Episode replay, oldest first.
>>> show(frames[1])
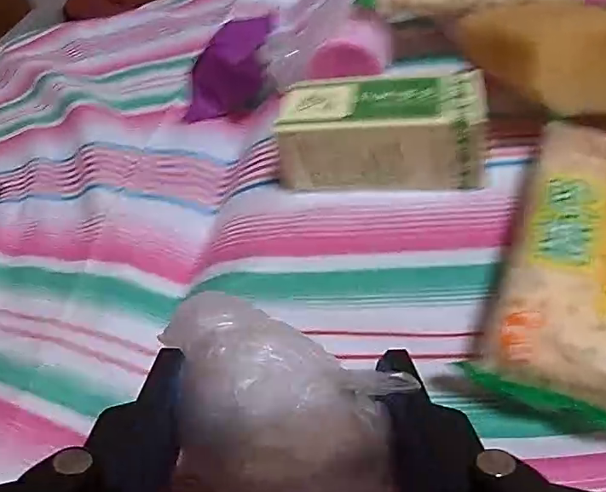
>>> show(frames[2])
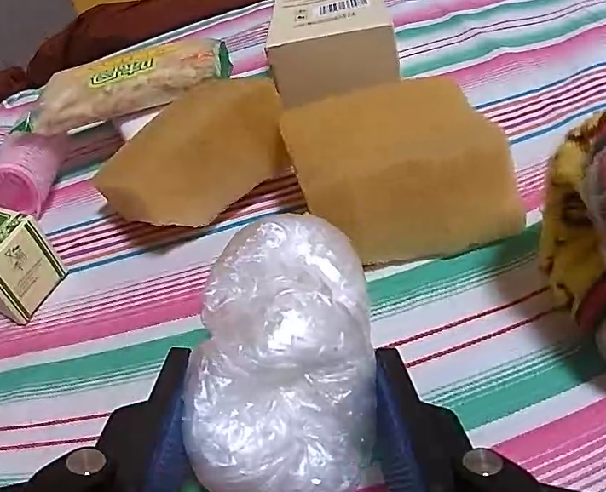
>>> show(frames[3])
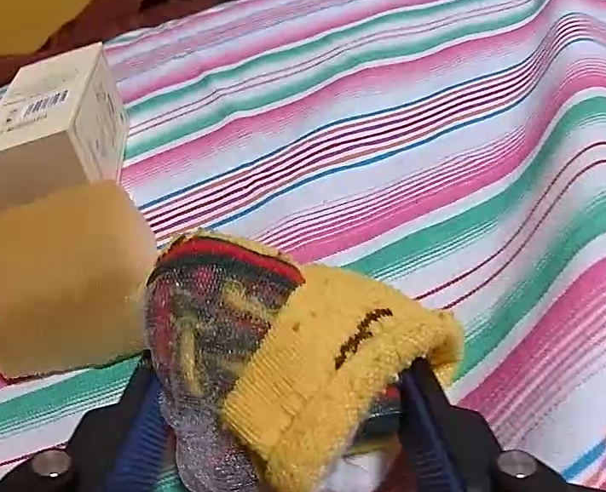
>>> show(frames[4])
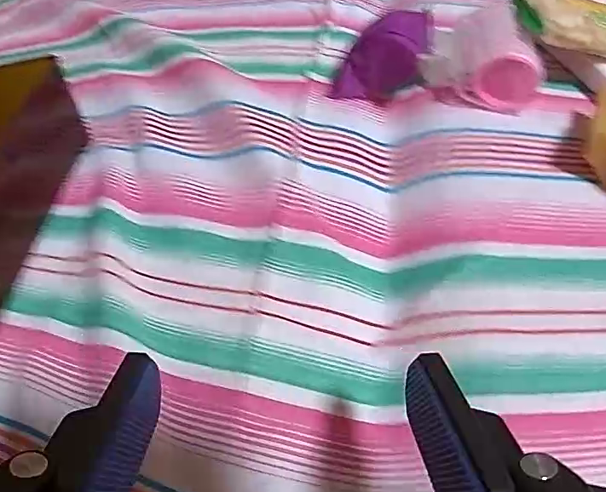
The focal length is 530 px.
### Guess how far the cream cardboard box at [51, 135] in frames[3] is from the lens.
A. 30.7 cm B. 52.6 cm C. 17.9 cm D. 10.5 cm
C. 17.9 cm

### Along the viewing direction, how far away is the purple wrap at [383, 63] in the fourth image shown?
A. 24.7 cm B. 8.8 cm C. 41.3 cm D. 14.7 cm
A. 24.7 cm

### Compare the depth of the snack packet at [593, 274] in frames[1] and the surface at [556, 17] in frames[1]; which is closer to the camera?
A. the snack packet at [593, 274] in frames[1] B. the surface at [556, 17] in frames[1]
A. the snack packet at [593, 274] in frames[1]

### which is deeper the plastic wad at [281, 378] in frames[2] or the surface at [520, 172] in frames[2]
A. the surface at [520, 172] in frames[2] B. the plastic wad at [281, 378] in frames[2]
A. the surface at [520, 172] in frames[2]

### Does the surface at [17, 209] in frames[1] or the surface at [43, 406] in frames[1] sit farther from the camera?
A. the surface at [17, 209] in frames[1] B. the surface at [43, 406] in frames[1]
A. the surface at [17, 209] in frames[1]

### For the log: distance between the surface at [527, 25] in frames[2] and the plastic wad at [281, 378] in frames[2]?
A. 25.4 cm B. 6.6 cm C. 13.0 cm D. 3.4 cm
A. 25.4 cm

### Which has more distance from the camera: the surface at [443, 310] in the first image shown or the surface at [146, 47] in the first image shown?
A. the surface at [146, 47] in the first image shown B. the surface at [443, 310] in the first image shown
A. the surface at [146, 47] in the first image shown

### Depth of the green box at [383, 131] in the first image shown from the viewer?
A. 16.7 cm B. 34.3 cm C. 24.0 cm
A. 16.7 cm

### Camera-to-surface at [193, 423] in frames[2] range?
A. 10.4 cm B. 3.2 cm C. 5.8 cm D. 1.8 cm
A. 10.4 cm

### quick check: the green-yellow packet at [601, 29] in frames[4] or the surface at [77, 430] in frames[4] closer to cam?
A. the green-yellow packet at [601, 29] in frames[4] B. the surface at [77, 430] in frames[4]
B. the surface at [77, 430] in frames[4]

